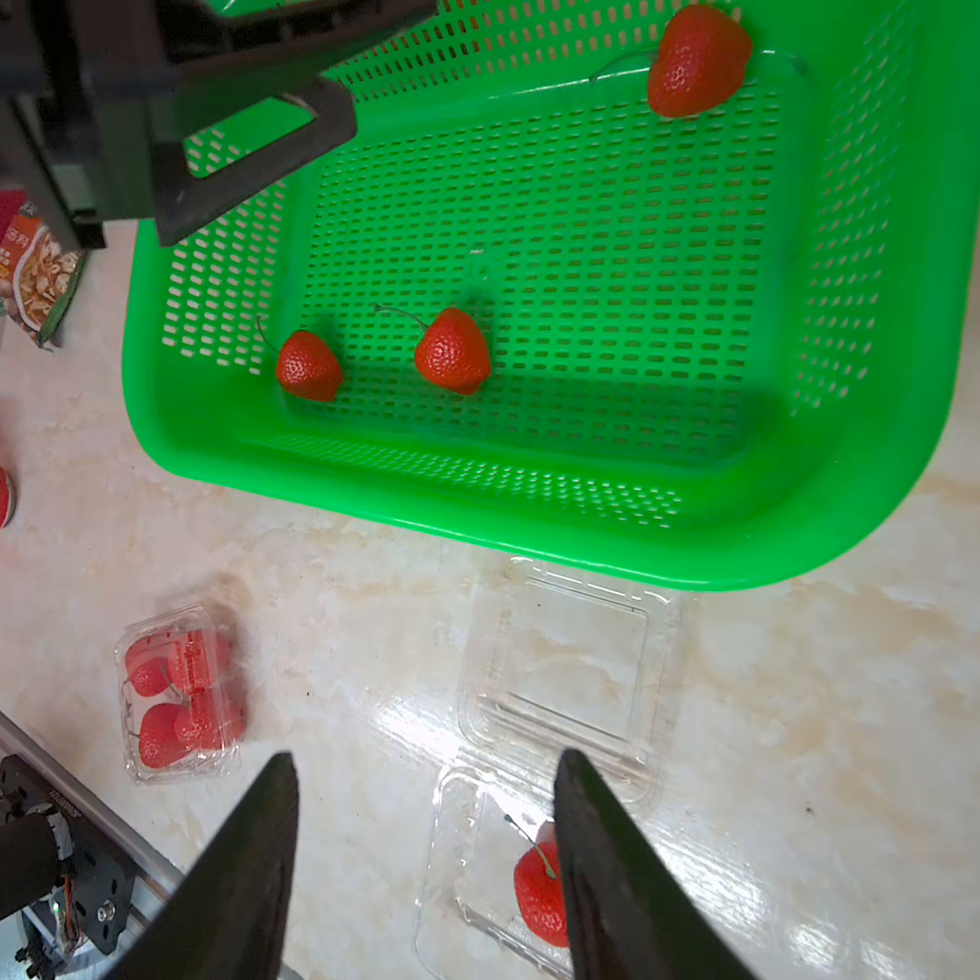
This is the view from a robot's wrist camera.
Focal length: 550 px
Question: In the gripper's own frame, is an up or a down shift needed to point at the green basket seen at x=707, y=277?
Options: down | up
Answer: up

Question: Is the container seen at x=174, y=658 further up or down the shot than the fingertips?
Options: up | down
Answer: up

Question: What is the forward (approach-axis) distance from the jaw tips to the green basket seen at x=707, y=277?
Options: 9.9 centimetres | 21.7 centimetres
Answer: 21.7 centimetres

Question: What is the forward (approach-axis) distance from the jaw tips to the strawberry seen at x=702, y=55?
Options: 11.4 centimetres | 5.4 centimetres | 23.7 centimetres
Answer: 23.7 centimetres

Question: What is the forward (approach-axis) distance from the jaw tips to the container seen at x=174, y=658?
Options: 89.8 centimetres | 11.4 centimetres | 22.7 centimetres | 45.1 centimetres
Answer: 22.7 centimetres

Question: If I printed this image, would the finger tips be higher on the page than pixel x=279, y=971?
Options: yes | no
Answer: yes

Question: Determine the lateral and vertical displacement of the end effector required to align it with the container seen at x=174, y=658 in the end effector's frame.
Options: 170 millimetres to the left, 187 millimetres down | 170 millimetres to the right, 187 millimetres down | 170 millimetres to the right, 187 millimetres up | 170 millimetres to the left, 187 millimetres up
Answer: 170 millimetres to the left, 187 millimetres down

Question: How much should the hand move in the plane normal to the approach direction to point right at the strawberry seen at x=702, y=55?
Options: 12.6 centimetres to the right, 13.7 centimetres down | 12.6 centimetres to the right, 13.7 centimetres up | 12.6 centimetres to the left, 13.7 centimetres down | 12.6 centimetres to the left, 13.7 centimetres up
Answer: 12.6 centimetres to the right, 13.7 centimetres up

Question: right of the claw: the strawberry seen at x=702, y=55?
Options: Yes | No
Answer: Yes

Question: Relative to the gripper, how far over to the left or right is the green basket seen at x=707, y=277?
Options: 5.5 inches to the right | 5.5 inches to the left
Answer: 5.5 inches to the right

